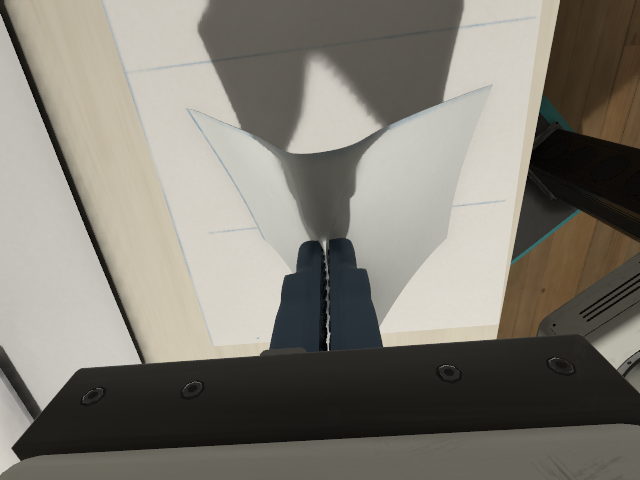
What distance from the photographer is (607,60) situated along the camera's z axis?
107.5 cm

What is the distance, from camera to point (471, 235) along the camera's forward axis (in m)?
0.375

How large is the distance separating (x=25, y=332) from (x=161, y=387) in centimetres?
51.3

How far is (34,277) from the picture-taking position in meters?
0.407

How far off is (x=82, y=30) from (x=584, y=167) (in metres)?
0.878

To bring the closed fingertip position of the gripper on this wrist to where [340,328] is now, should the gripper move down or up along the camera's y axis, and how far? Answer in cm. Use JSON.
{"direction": "down", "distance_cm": 1.7}

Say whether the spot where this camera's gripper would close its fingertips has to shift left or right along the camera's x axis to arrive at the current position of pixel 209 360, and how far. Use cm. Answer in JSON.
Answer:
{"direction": "left", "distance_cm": 2.8}

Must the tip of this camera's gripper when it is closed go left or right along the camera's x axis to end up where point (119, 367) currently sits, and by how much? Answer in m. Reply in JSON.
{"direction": "left", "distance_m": 0.048}

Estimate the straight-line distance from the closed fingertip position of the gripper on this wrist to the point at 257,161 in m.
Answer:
0.064

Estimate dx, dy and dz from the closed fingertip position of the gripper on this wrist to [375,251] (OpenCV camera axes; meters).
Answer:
(0.029, -0.002, 0.043)

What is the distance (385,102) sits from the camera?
1.043 ft

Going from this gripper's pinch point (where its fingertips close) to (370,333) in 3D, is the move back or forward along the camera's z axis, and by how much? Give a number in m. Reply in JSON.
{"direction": "back", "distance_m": 0.066}

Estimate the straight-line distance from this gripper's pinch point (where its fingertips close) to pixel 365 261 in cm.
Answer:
4.1

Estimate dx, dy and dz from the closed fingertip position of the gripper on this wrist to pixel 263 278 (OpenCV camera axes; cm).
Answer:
(-6.9, 3.6, 23.9)

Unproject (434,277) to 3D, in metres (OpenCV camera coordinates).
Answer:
(0.131, 0.043, 0.398)

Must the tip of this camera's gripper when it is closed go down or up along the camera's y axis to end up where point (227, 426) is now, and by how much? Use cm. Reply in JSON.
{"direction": "down", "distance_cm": 2.4}

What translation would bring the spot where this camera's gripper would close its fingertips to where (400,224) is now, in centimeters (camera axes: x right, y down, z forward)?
(4.8, -1.9, 6.1)

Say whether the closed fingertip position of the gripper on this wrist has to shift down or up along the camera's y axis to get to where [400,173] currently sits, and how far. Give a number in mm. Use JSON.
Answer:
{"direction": "up", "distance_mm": 46}

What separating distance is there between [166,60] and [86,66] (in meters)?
0.073

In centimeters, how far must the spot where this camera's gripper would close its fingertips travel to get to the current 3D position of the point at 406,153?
7.2
